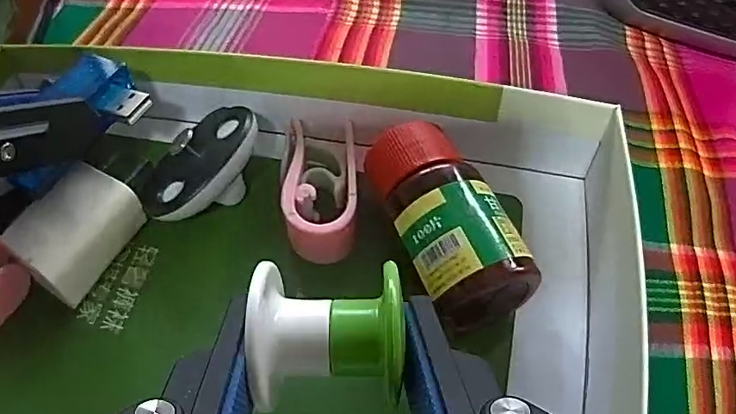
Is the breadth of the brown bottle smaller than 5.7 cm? yes
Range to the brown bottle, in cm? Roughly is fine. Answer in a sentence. Along the camera's viewing axis, the brown bottle is 12 cm out.
